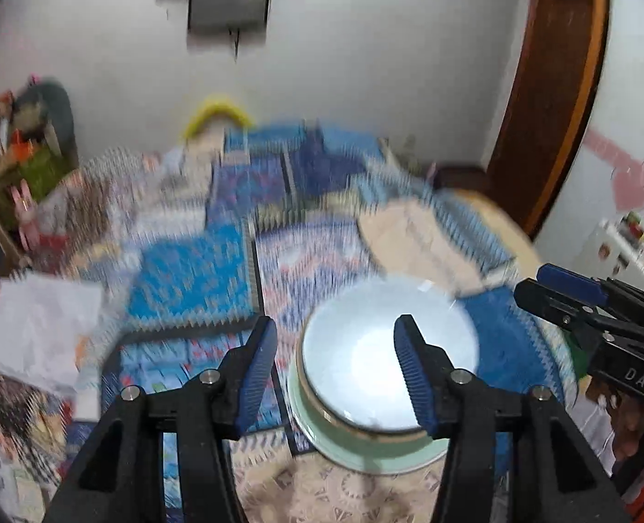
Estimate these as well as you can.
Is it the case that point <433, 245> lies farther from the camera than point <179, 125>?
No.
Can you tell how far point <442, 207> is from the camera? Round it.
21 in.
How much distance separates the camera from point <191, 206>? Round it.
23 in.
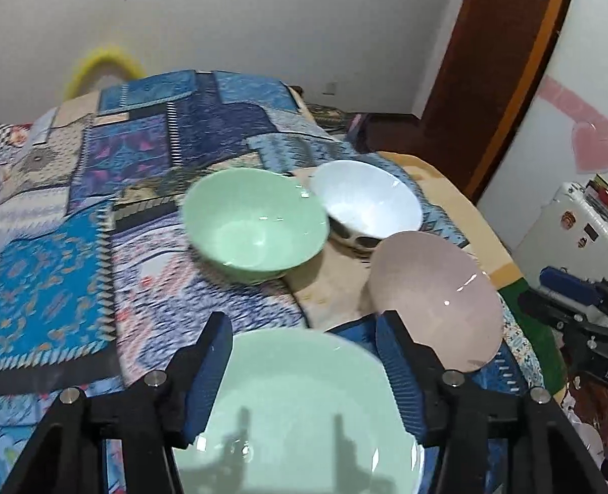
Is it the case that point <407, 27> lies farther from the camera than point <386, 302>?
Yes.
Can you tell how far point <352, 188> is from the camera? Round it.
16 in.
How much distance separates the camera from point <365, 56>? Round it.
65 in.
